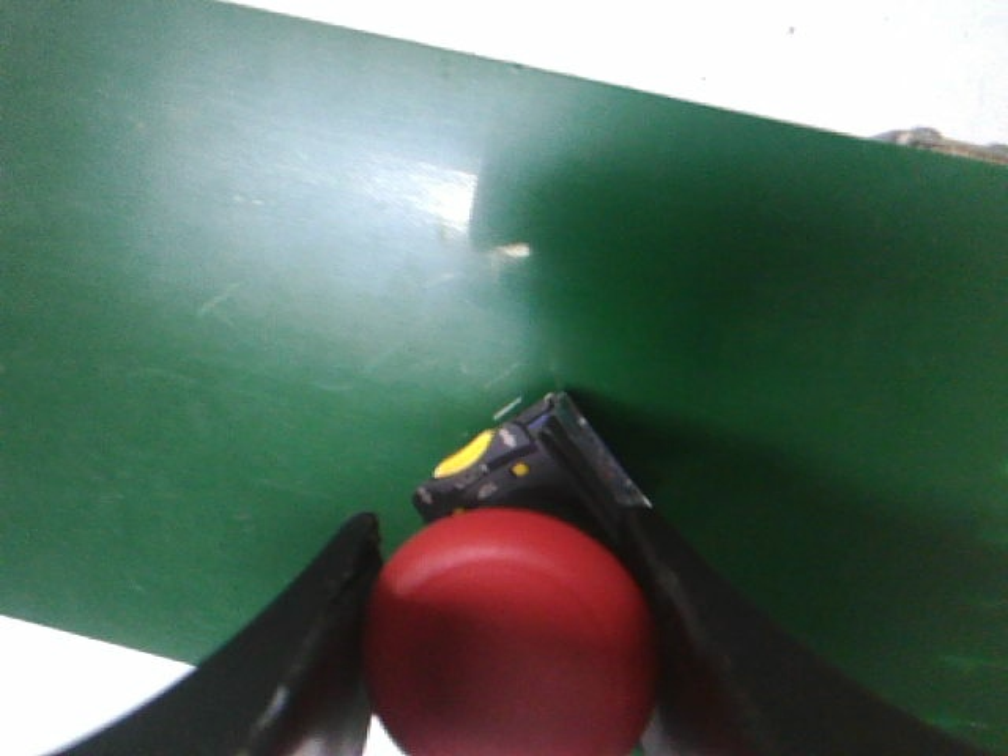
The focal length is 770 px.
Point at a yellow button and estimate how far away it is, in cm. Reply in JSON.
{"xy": [474, 449], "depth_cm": 13.1}
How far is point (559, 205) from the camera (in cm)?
16.2
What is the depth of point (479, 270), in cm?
16.6
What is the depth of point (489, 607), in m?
0.089
